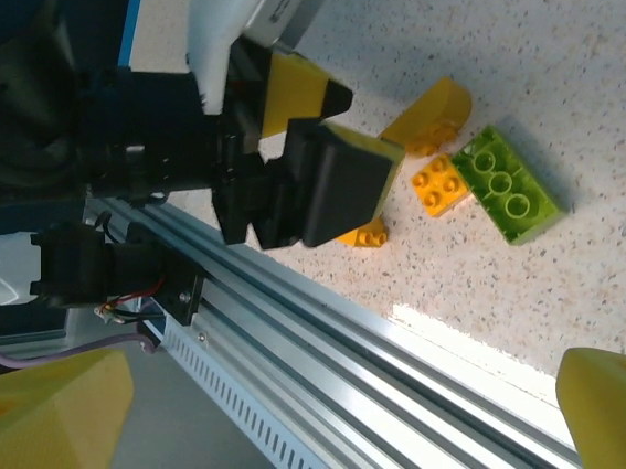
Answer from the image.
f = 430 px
(1) Suppose a half-photo thumbnail must exclude the green brick at (515,199). Which half, left or right, should it show?
Solution: left
(2) I want to add a text label beside the lego at (441,188) on its side facing the gripper. Should it go to the left or right of the lego at (441,188)?
Solution: left
